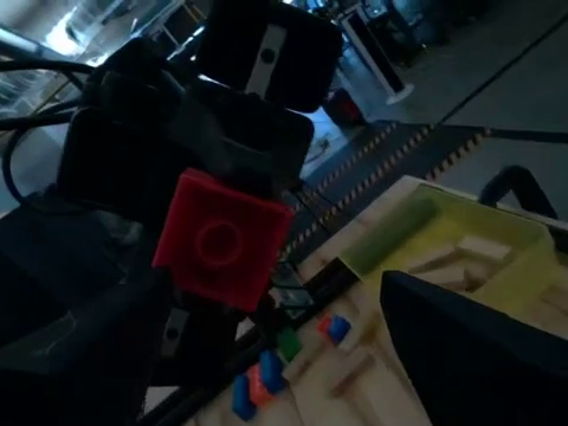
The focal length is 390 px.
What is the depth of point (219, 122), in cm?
15.4
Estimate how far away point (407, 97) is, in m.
3.38
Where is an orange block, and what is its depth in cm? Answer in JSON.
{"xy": [259, 395], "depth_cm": 59.7}
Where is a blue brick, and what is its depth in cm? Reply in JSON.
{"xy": [339, 329], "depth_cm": 57.3}
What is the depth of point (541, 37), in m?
2.62
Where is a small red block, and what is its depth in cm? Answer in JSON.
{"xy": [226, 226], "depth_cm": 10.2}
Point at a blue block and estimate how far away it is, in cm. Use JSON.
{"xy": [270, 365], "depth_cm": 61.3}
